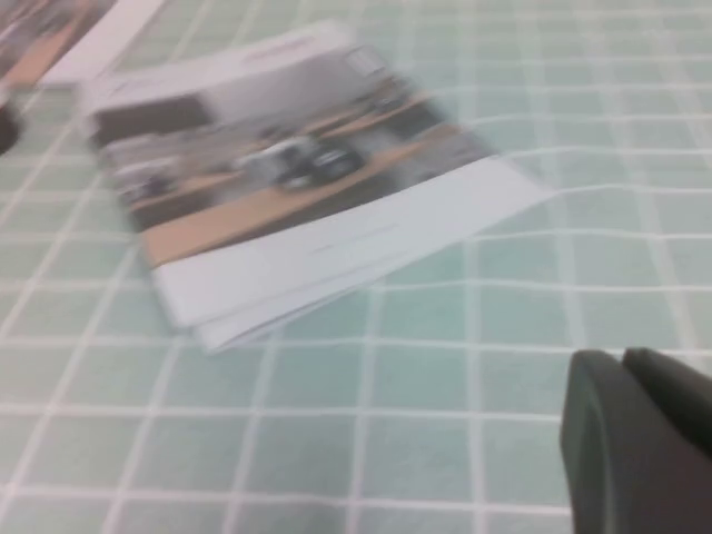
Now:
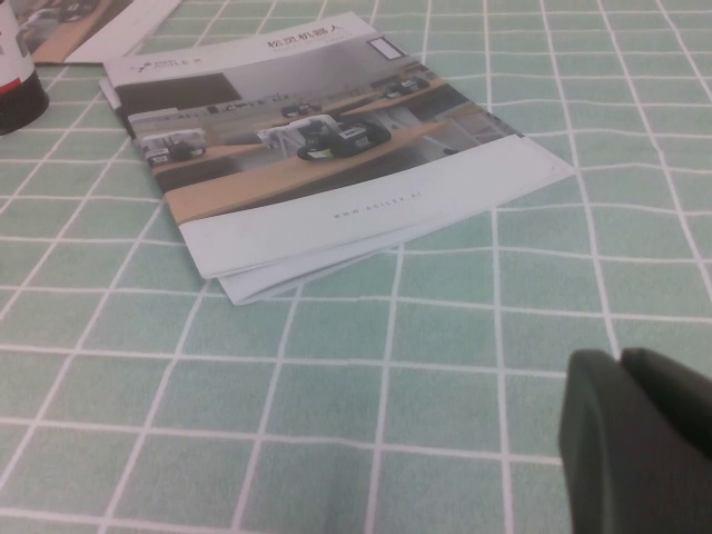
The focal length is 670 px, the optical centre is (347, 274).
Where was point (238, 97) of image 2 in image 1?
[215, 120]
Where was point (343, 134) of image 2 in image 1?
[321, 158]
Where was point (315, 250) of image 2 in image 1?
[290, 290]
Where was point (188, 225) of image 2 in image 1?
[164, 267]
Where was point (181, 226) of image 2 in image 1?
[157, 269]
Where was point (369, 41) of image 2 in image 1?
[349, 52]
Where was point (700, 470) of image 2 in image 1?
on the gripper
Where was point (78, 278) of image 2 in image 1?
[54, 327]
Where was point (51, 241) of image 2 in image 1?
[24, 288]
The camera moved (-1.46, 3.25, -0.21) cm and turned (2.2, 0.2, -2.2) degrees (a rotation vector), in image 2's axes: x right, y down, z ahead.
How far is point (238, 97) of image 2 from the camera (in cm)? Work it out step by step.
Same point in image 1: (215, 120)
Lens distortion: small
With the camera's turn undone = (215, 120) rotated by (-2.2, -0.2, 2.2) degrees = (219, 142)
Disparity in y = 142 − 97 = 45 px
Pixels from centre = 142 − 274 = -132 px
Depth = (focal length × move down − pixels from centre × move ahead) / disparity = (670 × 3.25 − (-132) × (-0.21)) / 45 = (2177.5 − 27.72) / 45 = 2149.78 / 45 = 47.8 cm
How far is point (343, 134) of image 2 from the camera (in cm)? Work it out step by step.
Same point in image 1: (321, 158)
Lens distortion: small
With the camera's turn undone = (321, 158) rotated by (-2.2, -0.2, 2.2) degrees = (323, 183)
Disparity in y = 183 − 134 = 49 px
Pixels from centre = 183 − 274 = -91 px
Depth = (focal length × move down − pixels from centre × move ahead) / disparity = (670 × 3.25 − (-91) × (-0.21)) / 49 = (2177.5 − 19.11) / 49 = 2158.39 / 49 = 44.0 cm
